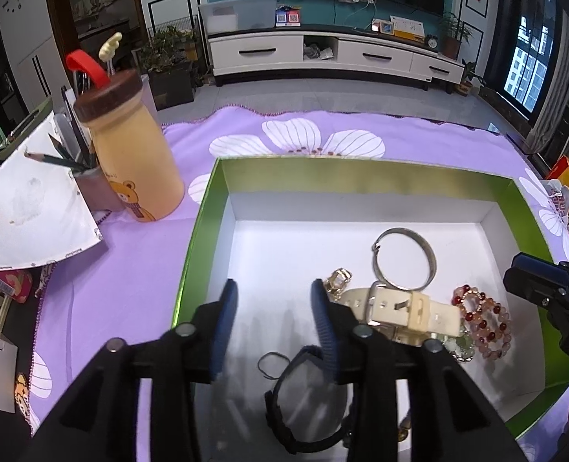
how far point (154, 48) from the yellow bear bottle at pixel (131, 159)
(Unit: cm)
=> 166.1
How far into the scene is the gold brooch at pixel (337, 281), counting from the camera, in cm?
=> 16.8
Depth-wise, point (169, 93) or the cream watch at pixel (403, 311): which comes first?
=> cream watch at pixel (403, 311)
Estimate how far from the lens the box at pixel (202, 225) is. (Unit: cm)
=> 13.0
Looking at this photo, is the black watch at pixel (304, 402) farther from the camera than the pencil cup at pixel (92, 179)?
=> No.
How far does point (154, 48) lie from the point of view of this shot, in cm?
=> 109.3
